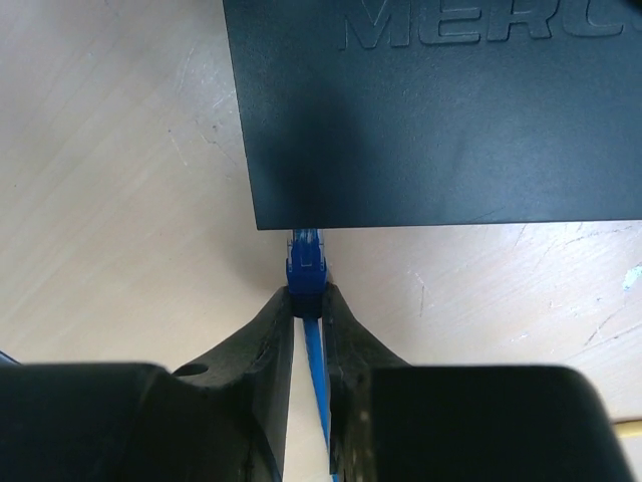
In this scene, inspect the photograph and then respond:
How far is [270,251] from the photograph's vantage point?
14.3cm

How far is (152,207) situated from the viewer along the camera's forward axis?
0.445ft

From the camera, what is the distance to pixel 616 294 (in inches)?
5.84

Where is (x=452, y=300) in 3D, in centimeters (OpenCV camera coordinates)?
(5.0, 2.2, 15.1)

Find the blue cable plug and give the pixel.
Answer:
[305, 263]

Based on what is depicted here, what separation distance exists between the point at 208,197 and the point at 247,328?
0.053 metres

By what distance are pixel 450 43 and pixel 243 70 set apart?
47 mm

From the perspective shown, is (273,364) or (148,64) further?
(148,64)

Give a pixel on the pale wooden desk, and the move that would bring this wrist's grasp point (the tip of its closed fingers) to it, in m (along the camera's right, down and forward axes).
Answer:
(120, 151), offset (-0.060, -0.049, -0.023)

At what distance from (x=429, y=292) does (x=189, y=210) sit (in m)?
0.092

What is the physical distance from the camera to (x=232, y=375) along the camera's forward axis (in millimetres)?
71

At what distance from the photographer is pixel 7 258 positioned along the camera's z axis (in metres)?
0.148

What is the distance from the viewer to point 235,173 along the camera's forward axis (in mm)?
129

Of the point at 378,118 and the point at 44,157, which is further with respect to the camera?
the point at 44,157

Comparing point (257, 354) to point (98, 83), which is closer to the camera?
point (257, 354)

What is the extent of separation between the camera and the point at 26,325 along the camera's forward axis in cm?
16.4

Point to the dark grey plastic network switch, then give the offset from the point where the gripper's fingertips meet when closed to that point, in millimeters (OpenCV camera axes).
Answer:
(431, 121), offset (32, -49, -53)

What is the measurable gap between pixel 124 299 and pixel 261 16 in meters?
0.119

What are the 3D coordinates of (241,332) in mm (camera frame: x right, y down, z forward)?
(-20, 22, 98)

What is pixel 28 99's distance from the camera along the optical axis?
0.120m
